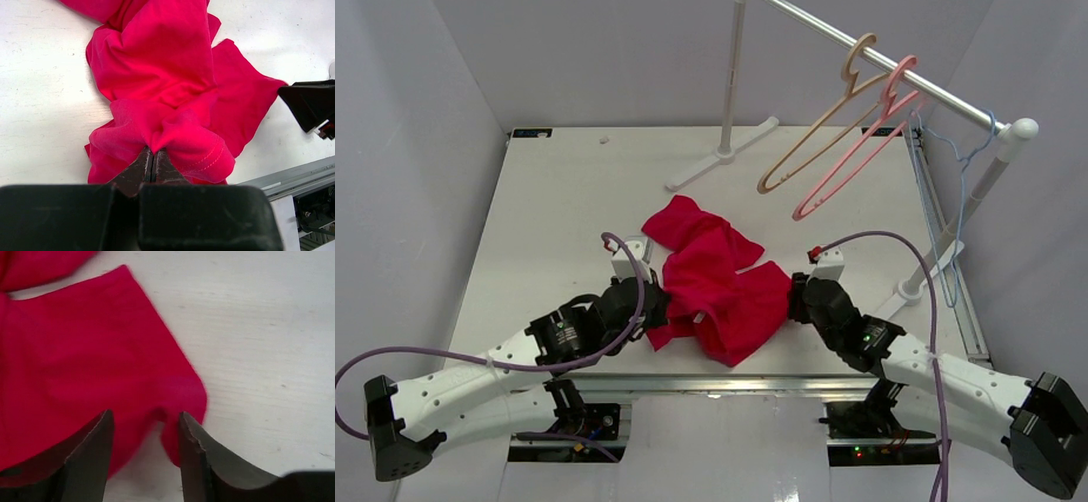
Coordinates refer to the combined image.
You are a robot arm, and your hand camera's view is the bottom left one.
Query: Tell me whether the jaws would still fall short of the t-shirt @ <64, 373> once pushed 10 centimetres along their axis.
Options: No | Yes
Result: No
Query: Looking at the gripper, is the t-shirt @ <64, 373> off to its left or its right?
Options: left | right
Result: left
